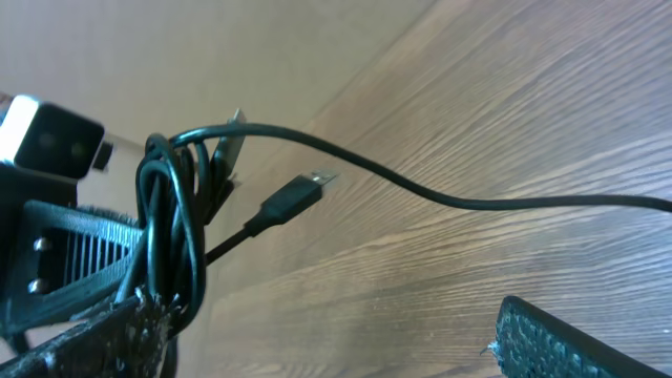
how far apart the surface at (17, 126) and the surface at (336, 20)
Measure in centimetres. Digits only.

52.4

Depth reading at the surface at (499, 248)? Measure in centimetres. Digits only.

33.8

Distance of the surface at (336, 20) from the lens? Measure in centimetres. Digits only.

60.4

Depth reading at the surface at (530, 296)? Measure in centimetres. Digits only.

29.9

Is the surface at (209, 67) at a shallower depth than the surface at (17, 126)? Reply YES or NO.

NO.

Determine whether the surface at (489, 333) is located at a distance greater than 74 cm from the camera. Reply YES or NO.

NO.

